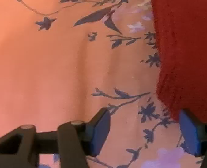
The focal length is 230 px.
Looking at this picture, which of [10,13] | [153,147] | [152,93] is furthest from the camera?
[10,13]

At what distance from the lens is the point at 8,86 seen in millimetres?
221

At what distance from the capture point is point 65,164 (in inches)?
2.88

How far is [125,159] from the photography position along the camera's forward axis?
19.1 centimetres

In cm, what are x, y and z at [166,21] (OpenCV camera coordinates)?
(6.1, -6.1, 21.3)

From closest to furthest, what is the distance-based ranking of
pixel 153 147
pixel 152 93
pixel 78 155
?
pixel 78 155, pixel 153 147, pixel 152 93

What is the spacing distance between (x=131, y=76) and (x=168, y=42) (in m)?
0.055

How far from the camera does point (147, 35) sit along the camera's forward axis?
25.8cm

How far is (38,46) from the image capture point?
0.803 ft

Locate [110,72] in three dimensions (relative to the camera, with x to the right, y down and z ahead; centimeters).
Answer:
(0.8, -1.2, 23.3)

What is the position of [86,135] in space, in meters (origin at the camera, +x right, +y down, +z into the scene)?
(-0.008, 0.023, 0.103)

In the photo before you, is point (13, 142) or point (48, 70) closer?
point (13, 142)

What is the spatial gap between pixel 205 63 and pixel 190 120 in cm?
10.1

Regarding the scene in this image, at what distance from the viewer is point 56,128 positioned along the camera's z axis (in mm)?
198

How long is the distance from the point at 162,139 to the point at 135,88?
5.8 centimetres

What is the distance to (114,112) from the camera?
213 mm

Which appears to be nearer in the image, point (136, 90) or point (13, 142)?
point (13, 142)

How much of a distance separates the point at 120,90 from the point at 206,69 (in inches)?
3.35

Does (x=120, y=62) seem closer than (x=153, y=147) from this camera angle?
No

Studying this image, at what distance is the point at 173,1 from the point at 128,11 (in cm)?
6.3

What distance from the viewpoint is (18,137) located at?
0.093 m

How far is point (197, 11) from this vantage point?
0.763 ft

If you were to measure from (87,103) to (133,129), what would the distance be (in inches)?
1.91
